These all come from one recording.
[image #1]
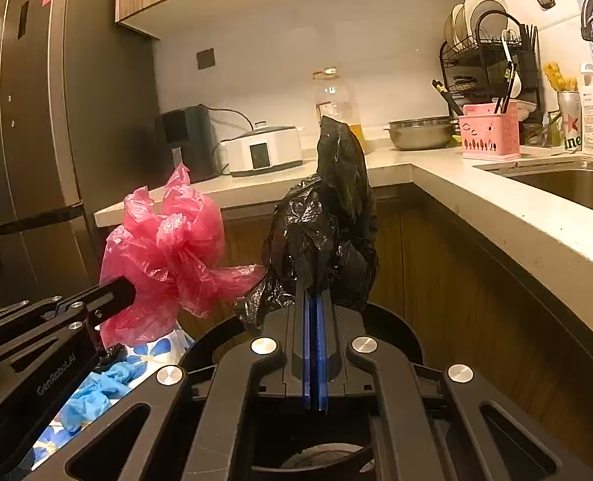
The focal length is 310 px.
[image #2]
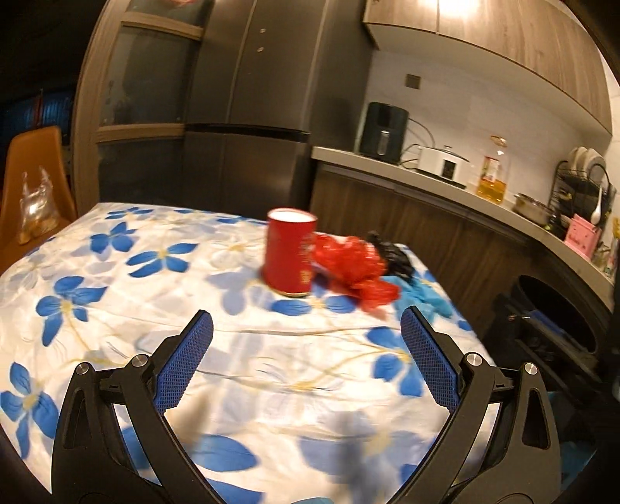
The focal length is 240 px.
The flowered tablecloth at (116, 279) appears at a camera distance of 8.2 inches.
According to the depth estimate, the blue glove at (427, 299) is 11.7 inches from the camera.
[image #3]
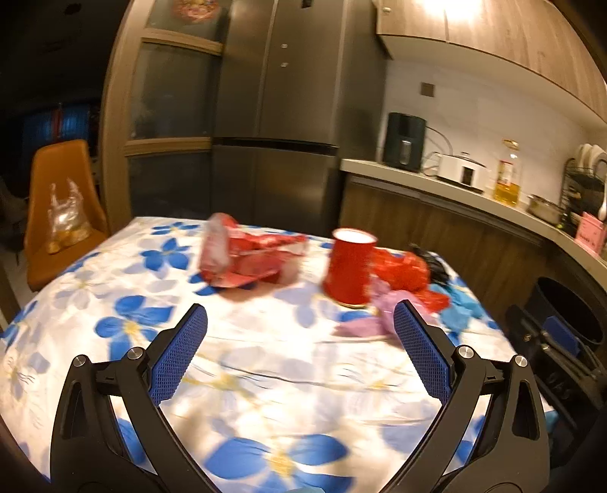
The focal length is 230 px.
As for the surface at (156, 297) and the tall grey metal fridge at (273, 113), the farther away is the tall grey metal fridge at (273, 113).
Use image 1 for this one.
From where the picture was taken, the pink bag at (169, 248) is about 6.0 inches away.
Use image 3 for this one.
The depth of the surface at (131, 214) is 35.5 inches.
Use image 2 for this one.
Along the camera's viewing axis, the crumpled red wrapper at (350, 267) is 10.6 inches out.
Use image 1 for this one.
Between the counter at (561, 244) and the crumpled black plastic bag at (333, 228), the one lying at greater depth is the counter.
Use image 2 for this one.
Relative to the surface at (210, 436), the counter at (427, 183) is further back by 24.3 inches.
